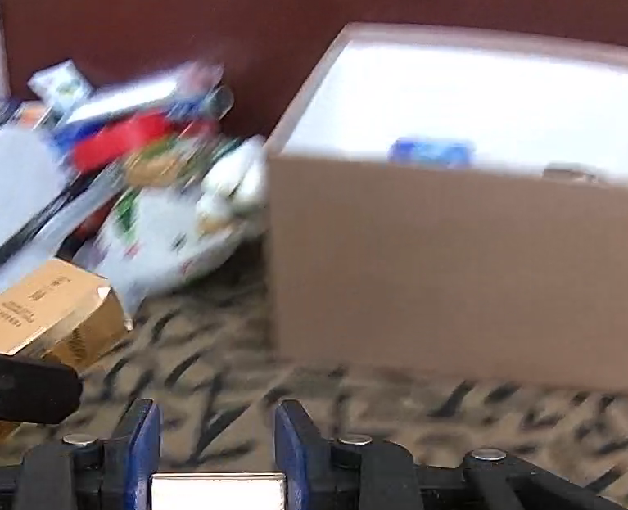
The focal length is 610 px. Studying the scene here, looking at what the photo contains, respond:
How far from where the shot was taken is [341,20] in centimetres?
48.6

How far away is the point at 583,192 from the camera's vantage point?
0.236 metres

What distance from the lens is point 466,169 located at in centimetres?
24.2

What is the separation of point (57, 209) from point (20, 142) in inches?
2.72

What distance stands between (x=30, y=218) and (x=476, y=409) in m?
0.283

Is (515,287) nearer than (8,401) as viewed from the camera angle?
No

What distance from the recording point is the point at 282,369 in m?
0.313

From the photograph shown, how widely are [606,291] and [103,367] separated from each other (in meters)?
0.254

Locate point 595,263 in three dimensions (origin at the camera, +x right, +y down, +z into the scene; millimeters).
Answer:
(127, 3, 253)

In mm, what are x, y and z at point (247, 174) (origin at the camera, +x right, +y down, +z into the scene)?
(-37, -46, 347)

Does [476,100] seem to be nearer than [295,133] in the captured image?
No

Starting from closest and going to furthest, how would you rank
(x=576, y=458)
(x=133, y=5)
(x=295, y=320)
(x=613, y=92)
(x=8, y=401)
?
1. (x=8, y=401)
2. (x=576, y=458)
3. (x=295, y=320)
4. (x=613, y=92)
5. (x=133, y=5)

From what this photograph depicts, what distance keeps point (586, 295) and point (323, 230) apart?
0.127 metres

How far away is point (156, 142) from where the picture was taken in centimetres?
39.4

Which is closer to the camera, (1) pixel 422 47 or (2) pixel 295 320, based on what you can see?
(2) pixel 295 320

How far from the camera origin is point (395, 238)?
26.7cm

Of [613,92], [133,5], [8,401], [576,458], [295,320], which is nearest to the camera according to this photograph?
[8,401]

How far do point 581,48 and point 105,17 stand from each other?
0.423 meters

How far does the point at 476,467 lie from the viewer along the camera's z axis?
90 millimetres

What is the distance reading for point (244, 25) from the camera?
502mm

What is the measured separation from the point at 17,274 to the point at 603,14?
0.479 metres

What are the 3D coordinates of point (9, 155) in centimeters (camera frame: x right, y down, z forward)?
(-20.1, -6.8, 36.9)

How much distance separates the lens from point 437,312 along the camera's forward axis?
0.285 m
